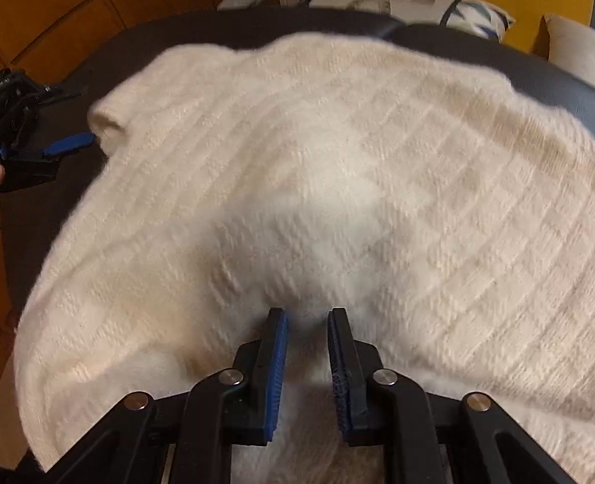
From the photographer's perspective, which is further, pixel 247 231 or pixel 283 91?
pixel 283 91

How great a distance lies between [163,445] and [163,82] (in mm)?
312

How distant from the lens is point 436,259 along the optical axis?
0.444ft

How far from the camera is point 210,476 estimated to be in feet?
0.155

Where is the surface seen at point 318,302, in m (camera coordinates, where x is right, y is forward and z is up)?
(0.008, 0.121, -0.024)

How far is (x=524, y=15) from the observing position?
44.4 cm

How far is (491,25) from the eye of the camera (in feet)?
1.430

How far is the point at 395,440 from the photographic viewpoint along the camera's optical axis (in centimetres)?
5.8

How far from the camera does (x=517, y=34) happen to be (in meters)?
0.494

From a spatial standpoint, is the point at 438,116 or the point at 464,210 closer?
the point at 464,210

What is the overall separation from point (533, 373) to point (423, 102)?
0.184m

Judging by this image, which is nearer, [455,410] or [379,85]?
[455,410]

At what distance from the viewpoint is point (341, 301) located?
0.401 feet

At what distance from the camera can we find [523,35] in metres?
0.485

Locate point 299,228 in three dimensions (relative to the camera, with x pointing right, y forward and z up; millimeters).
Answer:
(1, 129, 6)

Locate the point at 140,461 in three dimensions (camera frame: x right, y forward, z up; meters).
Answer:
(-0.036, 0.051, -0.050)

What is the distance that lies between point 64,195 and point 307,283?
31.3 centimetres

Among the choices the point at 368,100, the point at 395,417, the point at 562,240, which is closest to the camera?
the point at 395,417

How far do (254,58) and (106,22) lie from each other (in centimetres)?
87.2

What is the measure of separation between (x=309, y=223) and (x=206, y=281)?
0.051 m

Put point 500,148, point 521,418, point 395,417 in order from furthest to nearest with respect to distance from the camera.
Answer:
point 500,148 → point 521,418 → point 395,417

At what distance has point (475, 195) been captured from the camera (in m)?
0.148

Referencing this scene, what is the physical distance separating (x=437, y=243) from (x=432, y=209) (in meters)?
0.020
